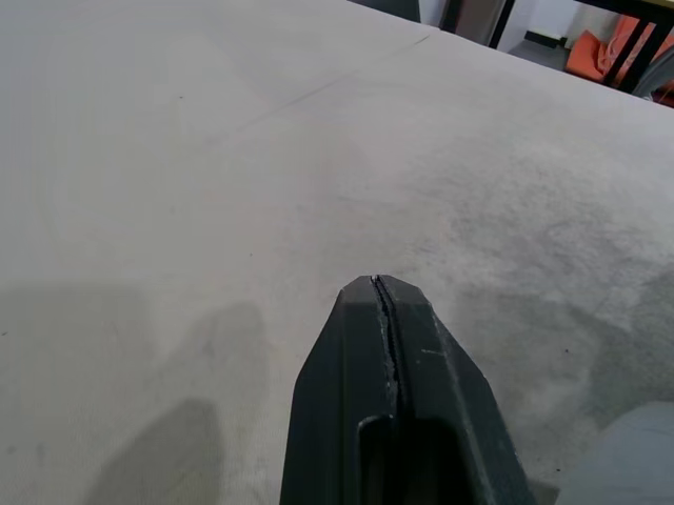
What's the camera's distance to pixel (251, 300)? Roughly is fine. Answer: Approx. 6 inches.
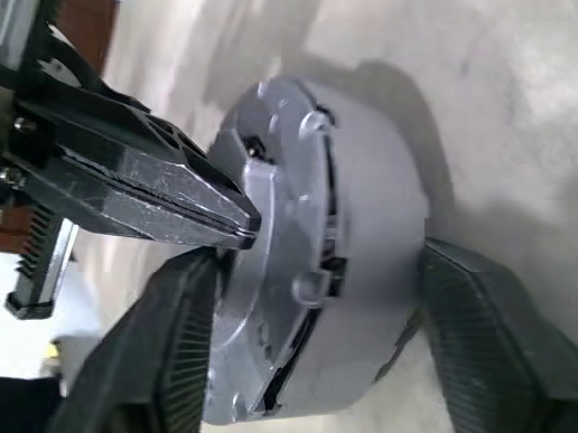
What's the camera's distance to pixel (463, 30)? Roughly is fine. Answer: Approx. 4 inches.
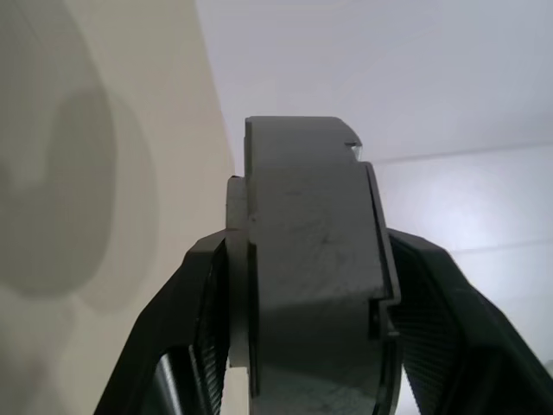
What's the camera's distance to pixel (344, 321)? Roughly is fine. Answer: Approx. 3 inches.
